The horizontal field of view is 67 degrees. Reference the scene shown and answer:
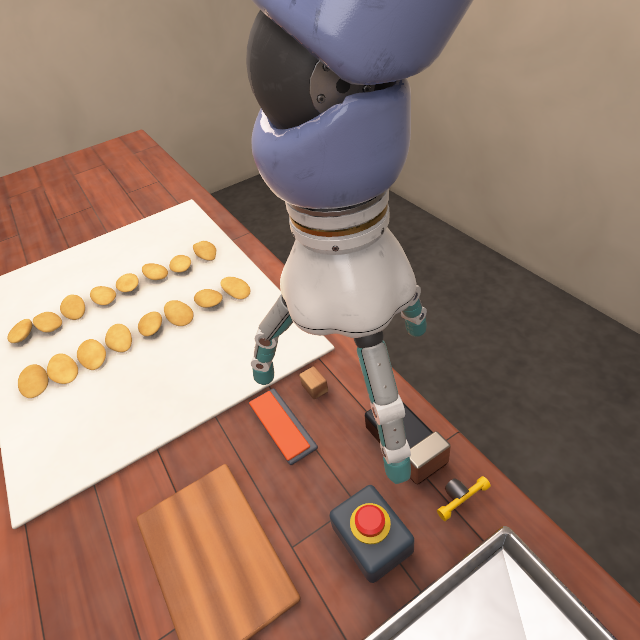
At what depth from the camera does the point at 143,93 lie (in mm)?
2519

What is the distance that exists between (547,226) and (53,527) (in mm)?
1925

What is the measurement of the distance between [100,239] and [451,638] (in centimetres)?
112.2

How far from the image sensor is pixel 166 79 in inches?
100.05

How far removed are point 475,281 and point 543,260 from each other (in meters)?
0.28

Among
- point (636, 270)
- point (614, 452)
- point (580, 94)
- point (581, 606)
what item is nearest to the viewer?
point (581, 606)

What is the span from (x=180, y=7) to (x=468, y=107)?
1516mm

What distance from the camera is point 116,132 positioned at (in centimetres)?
255.0

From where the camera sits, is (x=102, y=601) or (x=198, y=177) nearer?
(x=102, y=601)

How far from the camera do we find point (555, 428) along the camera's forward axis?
1.58 m

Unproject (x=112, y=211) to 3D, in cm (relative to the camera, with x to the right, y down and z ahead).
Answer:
(-57.0, -29.8, 133.2)

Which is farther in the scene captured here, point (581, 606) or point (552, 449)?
point (552, 449)

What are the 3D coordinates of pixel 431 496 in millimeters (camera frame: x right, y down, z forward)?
(149, 235, 646)

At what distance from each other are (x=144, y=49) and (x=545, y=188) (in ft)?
6.60

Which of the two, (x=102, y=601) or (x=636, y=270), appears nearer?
(x=102, y=601)

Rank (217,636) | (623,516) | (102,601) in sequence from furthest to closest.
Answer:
(623,516)
(102,601)
(217,636)

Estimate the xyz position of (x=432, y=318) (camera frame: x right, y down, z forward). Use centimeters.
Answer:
(46.5, -0.6, 200.4)

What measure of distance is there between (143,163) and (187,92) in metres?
1.33

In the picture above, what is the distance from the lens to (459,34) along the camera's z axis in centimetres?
188.7

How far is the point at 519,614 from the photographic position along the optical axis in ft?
1.73

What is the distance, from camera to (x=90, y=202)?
1.39m

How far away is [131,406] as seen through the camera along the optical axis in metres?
0.81

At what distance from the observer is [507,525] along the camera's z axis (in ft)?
1.99
